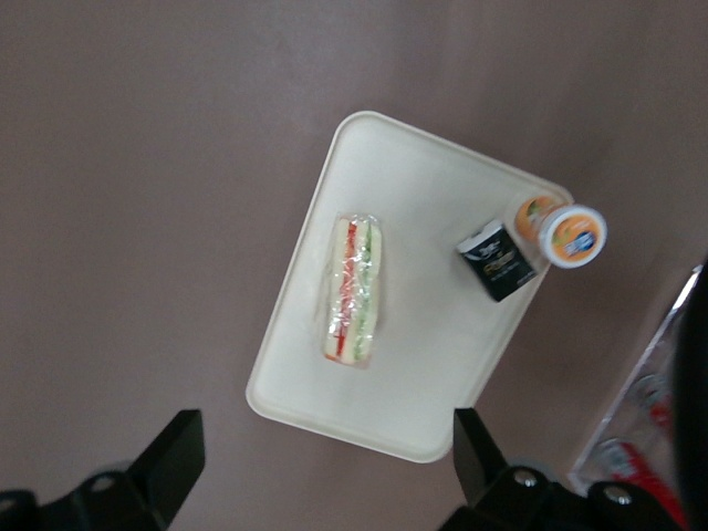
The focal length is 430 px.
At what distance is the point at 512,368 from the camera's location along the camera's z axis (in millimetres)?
512

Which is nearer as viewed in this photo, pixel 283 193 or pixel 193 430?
pixel 193 430

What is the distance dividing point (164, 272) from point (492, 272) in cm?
35.7

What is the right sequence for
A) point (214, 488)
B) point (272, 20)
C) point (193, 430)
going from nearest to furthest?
point (193, 430) → point (272, 20) → point (214, 488)

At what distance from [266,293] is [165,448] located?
0.371 metres

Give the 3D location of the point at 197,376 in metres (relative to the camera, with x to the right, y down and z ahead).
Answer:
(-0.196, 0.135, 0.516)

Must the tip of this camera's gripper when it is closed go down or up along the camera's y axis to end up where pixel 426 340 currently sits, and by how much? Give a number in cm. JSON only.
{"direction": "down", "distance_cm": 3.3}

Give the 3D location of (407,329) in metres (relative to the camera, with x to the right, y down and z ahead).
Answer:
(0.056, 0.072, 0.491)

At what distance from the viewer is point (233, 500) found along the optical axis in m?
0.580

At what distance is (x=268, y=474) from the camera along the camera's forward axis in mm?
564

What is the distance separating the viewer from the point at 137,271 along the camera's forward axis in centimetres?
47.4

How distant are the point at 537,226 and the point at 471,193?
0.076 metres

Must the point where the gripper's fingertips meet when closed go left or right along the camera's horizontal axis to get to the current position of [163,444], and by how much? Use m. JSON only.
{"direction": "left", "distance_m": 0.044}

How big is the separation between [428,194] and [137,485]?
1.262 feet

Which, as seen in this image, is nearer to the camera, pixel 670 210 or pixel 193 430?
pixel 193 430

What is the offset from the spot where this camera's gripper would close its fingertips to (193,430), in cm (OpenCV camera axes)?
(-4.2, -0.2, -2.3)

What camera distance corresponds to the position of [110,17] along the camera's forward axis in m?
0.394

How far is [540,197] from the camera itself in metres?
0.441

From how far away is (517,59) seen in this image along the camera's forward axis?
406 millimetres

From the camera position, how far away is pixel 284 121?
0.424 meters

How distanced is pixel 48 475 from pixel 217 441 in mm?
241

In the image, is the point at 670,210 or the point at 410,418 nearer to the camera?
the point at 670,210

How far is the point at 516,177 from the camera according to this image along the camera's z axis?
44.0cm

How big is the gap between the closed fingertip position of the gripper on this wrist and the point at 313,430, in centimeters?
41.5

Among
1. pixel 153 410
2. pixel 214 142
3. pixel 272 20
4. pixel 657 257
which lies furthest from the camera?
pixel 153 410

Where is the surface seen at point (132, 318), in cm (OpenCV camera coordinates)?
(-26.3, 6.0, 49.2)

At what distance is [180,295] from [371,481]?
1.135 ft
